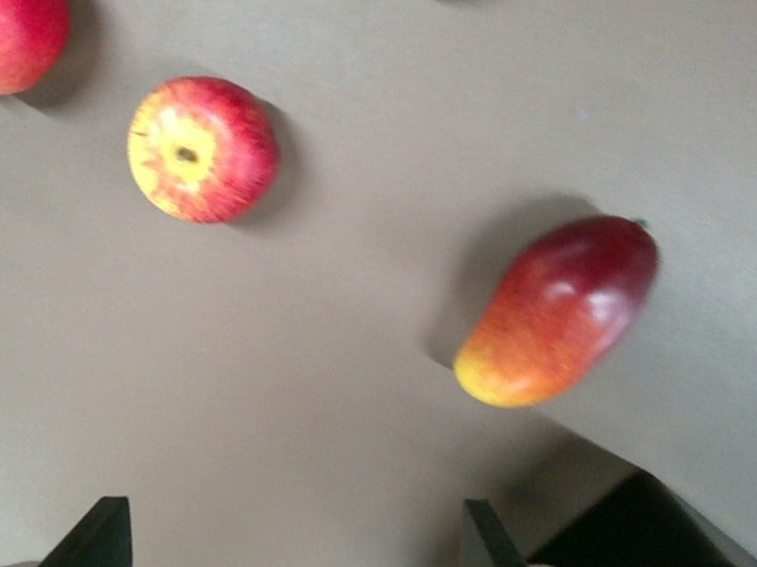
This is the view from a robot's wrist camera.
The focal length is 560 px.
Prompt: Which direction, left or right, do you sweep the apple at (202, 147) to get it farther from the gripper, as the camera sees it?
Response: Left.

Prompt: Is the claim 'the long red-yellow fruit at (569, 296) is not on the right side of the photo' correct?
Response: No.

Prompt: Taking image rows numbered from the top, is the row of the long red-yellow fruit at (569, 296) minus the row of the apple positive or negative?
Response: Positive.

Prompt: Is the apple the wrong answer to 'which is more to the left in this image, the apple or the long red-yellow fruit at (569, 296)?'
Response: No.

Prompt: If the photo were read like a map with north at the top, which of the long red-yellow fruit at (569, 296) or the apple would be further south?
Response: The long red-yellow fruit.

